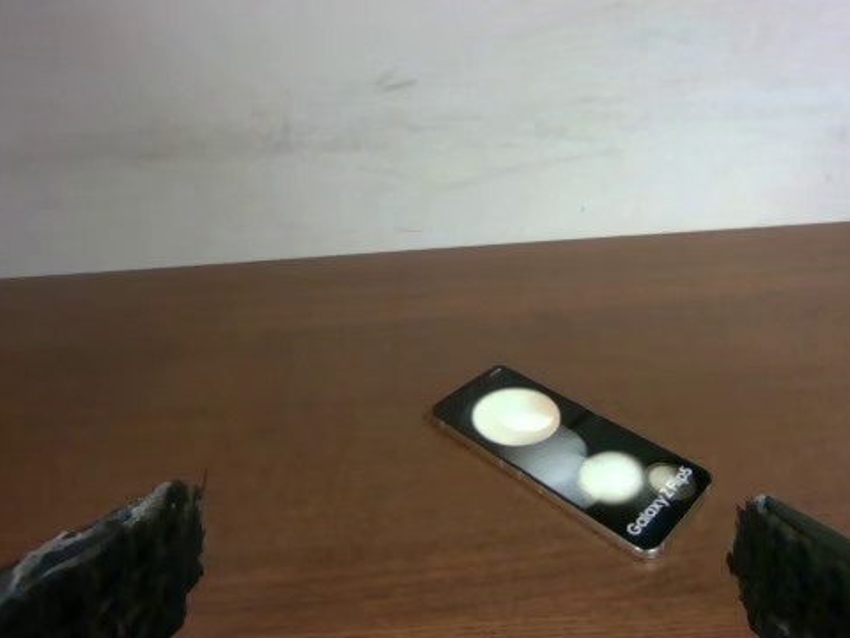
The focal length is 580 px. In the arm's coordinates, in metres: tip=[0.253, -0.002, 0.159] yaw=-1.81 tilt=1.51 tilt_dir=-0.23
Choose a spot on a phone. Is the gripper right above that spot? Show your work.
Phone: pixel (622, 481)
Spot straight below the gripper: below the picture
Offset right in the picture ~ 0.068 m
Offset up in the picture ~ 0.167 m
Picture right, in the arm's axes = (cos(yaw), sin(yaw)) = (cos(-1.81), sin(-1.81)) = (-0.237, -0.972)
Picture up, in the arm's axes = (-sin(yaw), cos(yaw)) = (0.972, -0.237)
Move = offset right * picture right + offset up * picture up = 0.068 * (-0.237, -0.972) + 0.167 * (0.972, -0.237) = (0.146, -0.106) m
New position = tip + move = (0.253, -0.002) + (0.146, -0.106) = (0.399, -0.108) m
Distance to move = sqrt(0.146**2 + (-0.106)**2) = 0.180 m
Lined up (within 0.02 m)? 0.180 >= 0.02, so no
